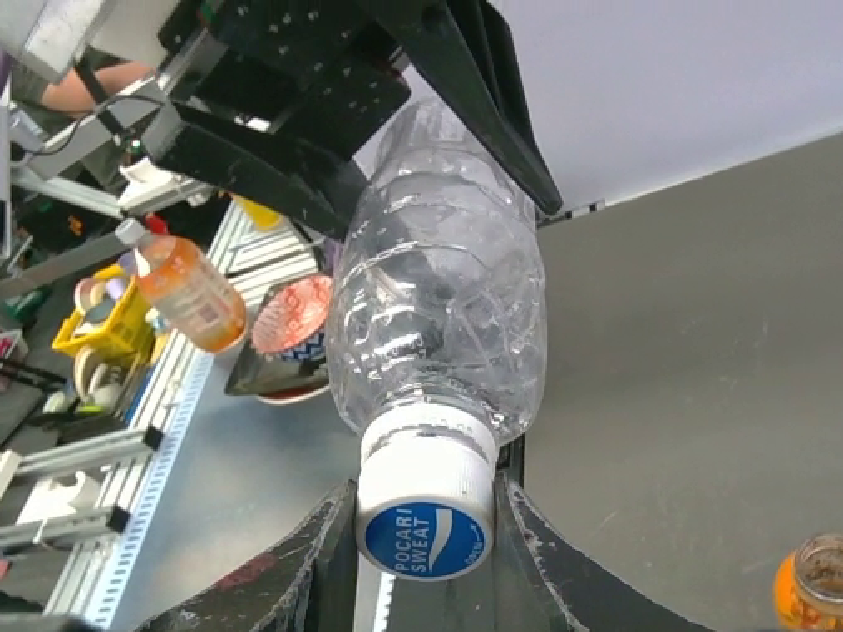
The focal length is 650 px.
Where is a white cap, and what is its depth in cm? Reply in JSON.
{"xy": [424, 486], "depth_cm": 12.8}
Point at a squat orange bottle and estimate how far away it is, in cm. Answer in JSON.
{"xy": [832, 586], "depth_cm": 32.5}
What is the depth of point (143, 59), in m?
0.204
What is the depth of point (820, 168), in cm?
63.8
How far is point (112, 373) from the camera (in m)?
2.506
